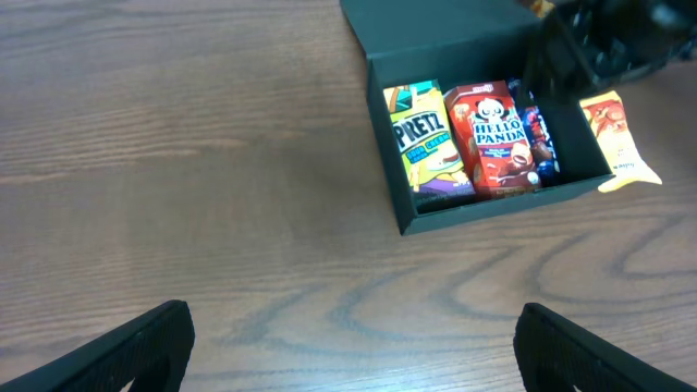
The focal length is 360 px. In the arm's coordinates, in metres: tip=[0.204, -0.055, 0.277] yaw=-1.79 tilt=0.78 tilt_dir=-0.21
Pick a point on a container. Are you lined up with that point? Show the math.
Container: at (490, 207)
Where the gripper would land, going straight down: (350, 316)
Error right in the image: about 0.127 m
Error up in the image: about 0.096 m
Image right, in the arm's axes = (cos(yaw), sin(yaw)) = (cos(-1.79), sin(-1.79)) = (-0.217, -0.976)
Image up, in the arm's axes = (-sin(yaw), cos(yaw)) = (0.976, -0.217)
Move = error right * image right + error up * image up = 0.127 * (-0.217, -0.976) + 0.096 * (0.976, -0.217) = (0.066, -0.145) m
New position = tip + move = (0.204, -0.055) + (0.066, -0.145) = (0.270, -0.200) m
Length of the move = sqrt(0.066^2 + (-0.145)^2) = 0.159 m
Lined up (within 0.02 m)? 0.159 >= 0.02, so no
